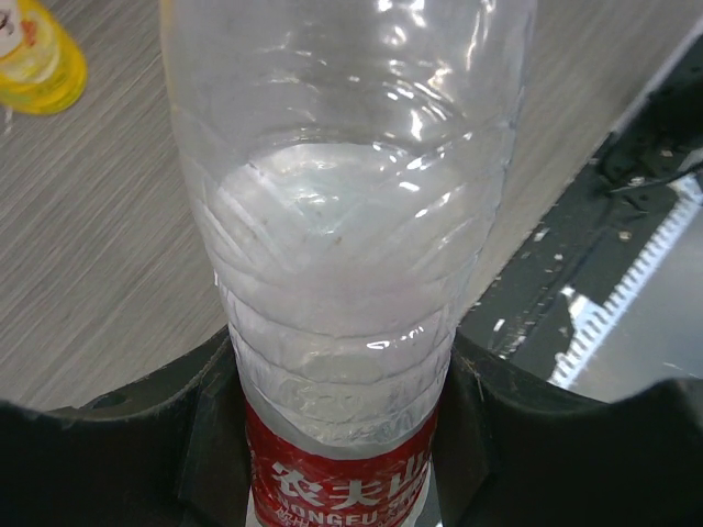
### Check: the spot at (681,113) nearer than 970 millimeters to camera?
yes

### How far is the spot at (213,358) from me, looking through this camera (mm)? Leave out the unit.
98

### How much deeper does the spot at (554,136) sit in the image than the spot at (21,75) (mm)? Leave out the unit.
149

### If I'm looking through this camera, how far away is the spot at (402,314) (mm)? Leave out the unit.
83

